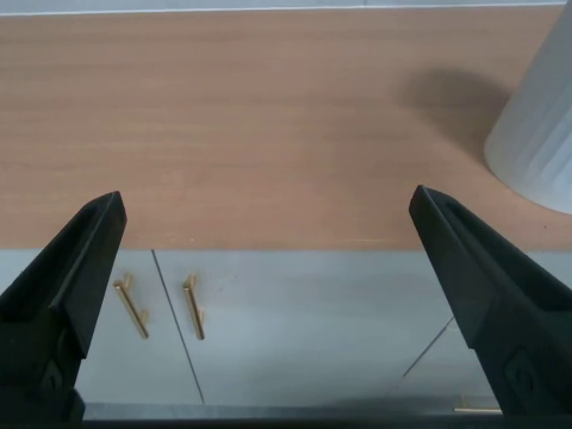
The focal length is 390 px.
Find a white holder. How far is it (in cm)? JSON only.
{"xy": [564, 119], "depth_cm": 37.8}
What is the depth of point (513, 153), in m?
0.441
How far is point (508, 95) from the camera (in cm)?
59.0
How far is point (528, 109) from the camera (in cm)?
41.7
